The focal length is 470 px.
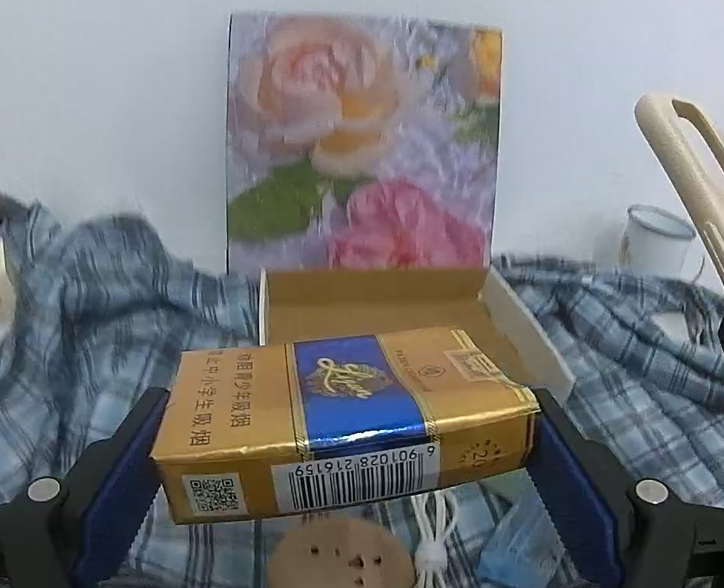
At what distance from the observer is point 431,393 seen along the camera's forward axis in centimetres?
10.6

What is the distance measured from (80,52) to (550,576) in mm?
634

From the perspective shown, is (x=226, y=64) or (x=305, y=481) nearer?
(x=305, y=481)

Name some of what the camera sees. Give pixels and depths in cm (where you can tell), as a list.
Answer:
- plaid shirt [56,358]: 31.4 cm
- flower painting [364,144]: 47.7 cm
- round beige disc [337,583]: 22.3 cm
- open cardboard box [370,302]: 47.9 cm
- blue packet [524,552]: 22.9 cm
- white cable [433,574]

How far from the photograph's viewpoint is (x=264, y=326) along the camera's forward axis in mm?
372

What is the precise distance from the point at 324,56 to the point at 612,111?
1.308 feet

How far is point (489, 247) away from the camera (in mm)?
528

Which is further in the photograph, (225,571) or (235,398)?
(225,571)

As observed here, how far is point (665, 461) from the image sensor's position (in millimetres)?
313

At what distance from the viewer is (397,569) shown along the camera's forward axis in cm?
23.4

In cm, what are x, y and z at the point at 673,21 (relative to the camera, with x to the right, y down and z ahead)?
(45.8, -38.2, 48.6)

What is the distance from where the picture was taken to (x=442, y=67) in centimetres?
46.0

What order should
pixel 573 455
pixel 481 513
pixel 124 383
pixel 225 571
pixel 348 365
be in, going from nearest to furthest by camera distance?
1. pixel 573 455
2. pixel 348 365
3. pixel 225 571
4. pixel 481 513
5. pixel 124 383

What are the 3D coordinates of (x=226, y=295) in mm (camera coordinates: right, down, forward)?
(-131, 3, 443)

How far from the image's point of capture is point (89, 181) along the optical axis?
1.586 feet

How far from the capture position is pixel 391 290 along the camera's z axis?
1.569 ft

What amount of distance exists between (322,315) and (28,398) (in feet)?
0.92

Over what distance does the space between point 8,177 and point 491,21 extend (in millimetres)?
621
